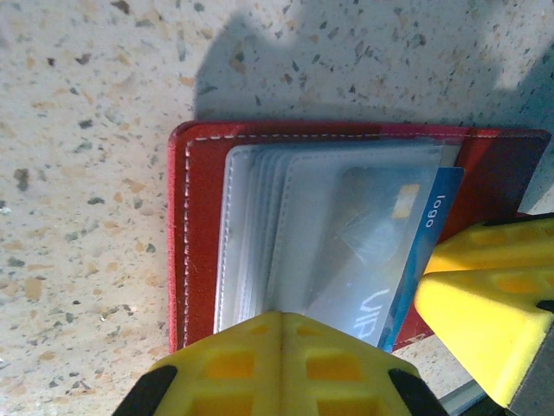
Please report the distance between the lens and the spot at [499, 172]. Round it. Use a full sentence. The picture puts the spot at [499, 172] at a depth of 13 centimeters.
Please report the distance between the lens and the blue credit card seen at [433, 235]. Round it. Use a full sentence. The picture puts the blue credit card seen at [433, 235] at a depth of 12 centimeters.
Please report the distance between the lens and the spot at [196, 61]. Round it. Use a full sentence. The picture puts the spot at [196, 61] at a depth of 7 centimeters.
Please report the distance between the lens and the spot at [259, 371]. Round it. Use a full sentence. The picture puts the spot at [259, 371] at a depth of 6 centimeters.
Please report the distance between the lens and the spot at [377, 253]. Round it. Use a full sentence. The picture puts the spot at [377, 253] at a depth of 10 centimeters.
Please report the distance between the lens and the spot at [57, 255]. Round it. Use a full sentence. The picture puts the spot at [57, 255] at a depth of 7 centimeters.
What's the depth of the spot at [525, 378] in this frame? Round it. Use a full sentence. Relative to the camera, the spot at [525, 378] sits at a depth of 10 centimeters.
So how far away from us is the spot at [235, 142] in this picture? Round it. Use a full sentence. The camera is separated from the spot at [235, 142] by 7 centimeters.
